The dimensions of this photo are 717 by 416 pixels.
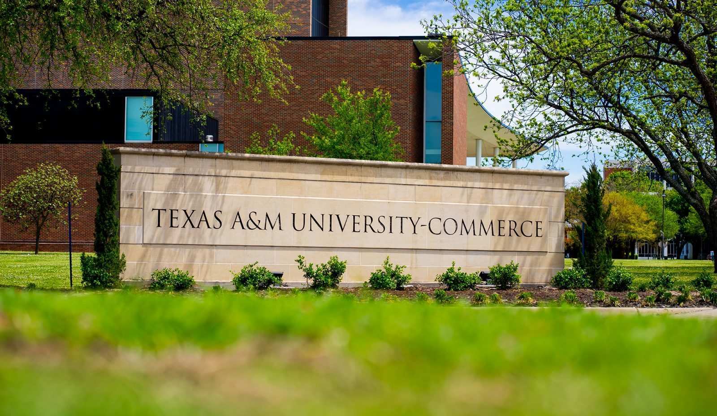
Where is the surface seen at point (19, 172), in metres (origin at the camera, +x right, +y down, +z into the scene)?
(-20.74, -2.15, 40.69)

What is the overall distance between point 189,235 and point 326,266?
124 inches

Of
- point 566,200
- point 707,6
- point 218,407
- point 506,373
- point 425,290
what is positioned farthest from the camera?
point 566,200

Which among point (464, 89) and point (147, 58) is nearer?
point (147, 58)

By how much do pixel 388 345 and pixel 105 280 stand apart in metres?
11.5

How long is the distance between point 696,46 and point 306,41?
1974 cm

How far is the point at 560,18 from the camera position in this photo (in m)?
20.8

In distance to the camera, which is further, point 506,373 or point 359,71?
point 359,71

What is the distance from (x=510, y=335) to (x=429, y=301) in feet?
25.8

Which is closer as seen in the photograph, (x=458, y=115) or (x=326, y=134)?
(x=326, y=134)

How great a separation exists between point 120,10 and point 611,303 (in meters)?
12.2

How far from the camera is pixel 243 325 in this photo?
4.19m

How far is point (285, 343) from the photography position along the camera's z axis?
12.8ft

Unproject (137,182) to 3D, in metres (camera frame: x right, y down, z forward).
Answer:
(-4.91, -0.56, 14.80)

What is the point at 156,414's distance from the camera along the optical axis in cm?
265

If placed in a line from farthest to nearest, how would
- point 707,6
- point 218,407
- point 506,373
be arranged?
point 707,6, point 506,373, point 218,407

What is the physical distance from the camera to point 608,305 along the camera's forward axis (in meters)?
13.1

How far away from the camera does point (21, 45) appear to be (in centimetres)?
1530

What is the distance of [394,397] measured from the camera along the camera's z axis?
302 cm

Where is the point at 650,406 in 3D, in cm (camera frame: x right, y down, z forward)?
(126, 86, 287)

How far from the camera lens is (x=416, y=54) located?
3709 cm

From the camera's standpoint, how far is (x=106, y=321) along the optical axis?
166 inches

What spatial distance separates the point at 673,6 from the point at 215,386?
22.1 metres
